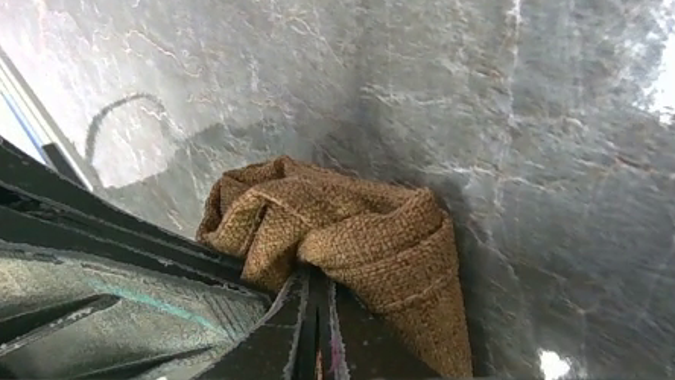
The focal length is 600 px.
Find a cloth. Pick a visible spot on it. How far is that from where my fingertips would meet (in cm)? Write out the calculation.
Where the fingertips would meet: at (320, 276), depth ≈ 14.9 cm
Cloth: at (278, 213), depth ≈ 12.5 cm
Ahead = object depth - fingertip depth = 12.5 - 14.9 = -2.4 cm
Right of the fingertips ≈ -0.8 cm
Down from the fingertips ≈ -1.6 cm
Distance = sqrt(ahead^2 + right^2 + down^2) = sqrt((-2.4)^2 + (-0.8)^2 + (-1.6)^2) = 3.0 cm
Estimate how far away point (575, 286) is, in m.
0.101
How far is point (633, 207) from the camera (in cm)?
8.7
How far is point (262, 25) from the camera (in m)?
0.152
